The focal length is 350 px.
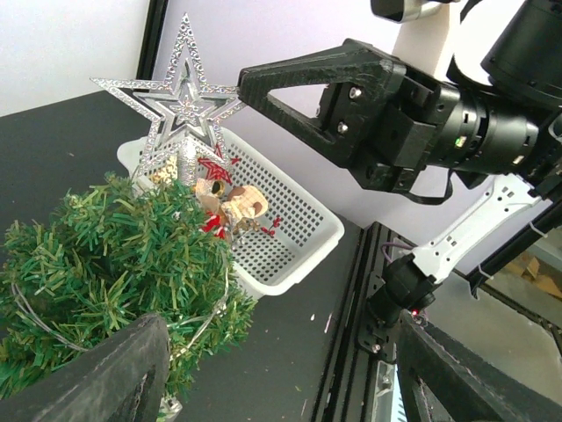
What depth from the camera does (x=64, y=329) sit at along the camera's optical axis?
21.1 centimetres

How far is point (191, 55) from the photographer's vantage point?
0.176 meters

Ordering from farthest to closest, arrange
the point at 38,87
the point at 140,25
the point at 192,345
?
the point at 140,25 → the point at 38,87 → the point at 192,345

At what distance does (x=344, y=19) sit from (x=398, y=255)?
54.3 centimetres

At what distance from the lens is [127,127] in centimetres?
75.8

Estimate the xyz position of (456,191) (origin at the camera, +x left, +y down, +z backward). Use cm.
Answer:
(-41.5, -5.4, -82.0)

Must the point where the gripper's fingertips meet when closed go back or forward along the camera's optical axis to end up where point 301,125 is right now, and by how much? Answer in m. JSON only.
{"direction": "forward", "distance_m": 0.108}

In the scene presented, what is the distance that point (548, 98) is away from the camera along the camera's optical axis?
208mm

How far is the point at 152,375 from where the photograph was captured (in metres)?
0.084

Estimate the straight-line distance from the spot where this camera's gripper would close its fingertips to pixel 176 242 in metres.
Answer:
0.142

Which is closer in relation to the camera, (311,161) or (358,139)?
(358,139)

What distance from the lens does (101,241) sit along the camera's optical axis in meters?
0.234

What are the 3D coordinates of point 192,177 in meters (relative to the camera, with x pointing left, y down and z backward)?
(0.055, -0.023, -0.213)

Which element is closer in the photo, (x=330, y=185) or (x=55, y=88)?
(x=55, y=88)

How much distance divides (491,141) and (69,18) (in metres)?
0.747

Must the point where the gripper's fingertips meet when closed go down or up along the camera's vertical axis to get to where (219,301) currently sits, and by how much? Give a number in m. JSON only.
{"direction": "down", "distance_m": 0.033}

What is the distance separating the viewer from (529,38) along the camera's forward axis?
7.86 inches

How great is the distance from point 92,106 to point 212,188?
0.343m

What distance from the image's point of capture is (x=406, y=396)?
0.284 feet

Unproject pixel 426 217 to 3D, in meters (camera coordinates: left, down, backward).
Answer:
(-0.368, 0.009, -0.881)

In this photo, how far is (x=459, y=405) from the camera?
2.45 inches

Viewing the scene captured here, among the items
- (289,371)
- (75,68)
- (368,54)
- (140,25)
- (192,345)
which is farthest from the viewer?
(140,25)

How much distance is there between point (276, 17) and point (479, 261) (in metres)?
0.776

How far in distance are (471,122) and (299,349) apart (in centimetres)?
43.0

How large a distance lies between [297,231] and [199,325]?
453mm

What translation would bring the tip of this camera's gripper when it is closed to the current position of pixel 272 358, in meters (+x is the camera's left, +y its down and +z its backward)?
(0.015, 0.180, -0.411)
